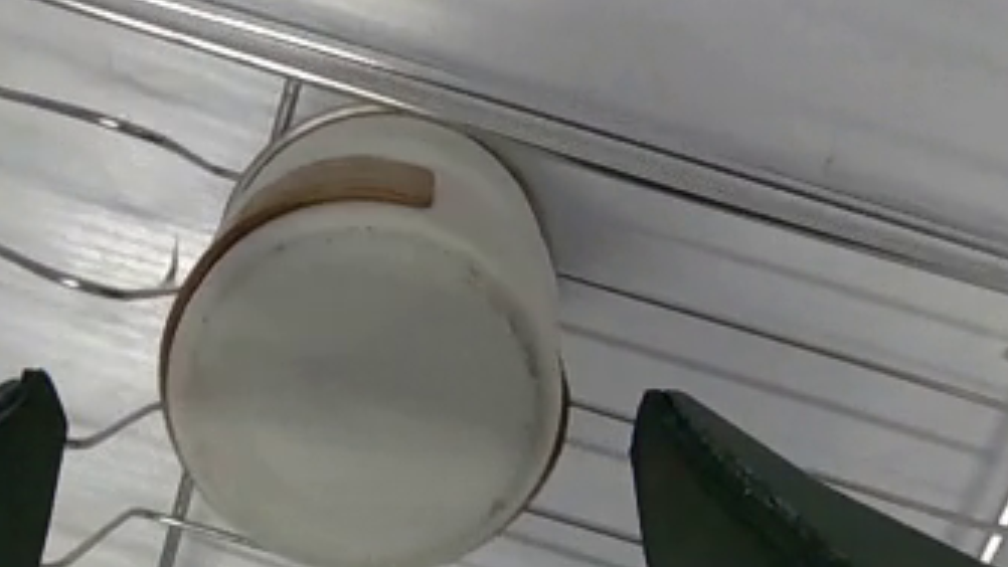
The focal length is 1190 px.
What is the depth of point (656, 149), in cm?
28.9
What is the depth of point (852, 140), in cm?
28.5
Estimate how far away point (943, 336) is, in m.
0.295
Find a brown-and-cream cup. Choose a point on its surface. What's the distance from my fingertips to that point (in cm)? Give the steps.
Where the fingertips would meet: at (343, 410), depth ~ 14.9 cm
Brown-and-cream cup: at (369, 339), depth ~ 18.7 cm
Forward = object depth - fingertip depth = 18.7 - 14.9 = 3.8 cm
Right of the fingertips ~ 0.3 cm
Down from the fingertips ~ -0.7 cm
Total distance = sqrt(forward**2 + right**2 + down**2) = sqrt(3.8**2 + 0.3**2 + (-0.7)**2) = 3.9 cm
